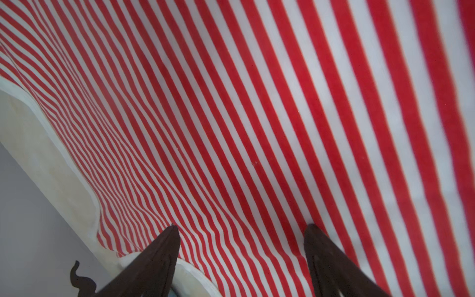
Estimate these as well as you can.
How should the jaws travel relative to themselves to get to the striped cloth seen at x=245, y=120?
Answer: 0.3 cm right, then 6.0 cm up, then 2.0 cm forward
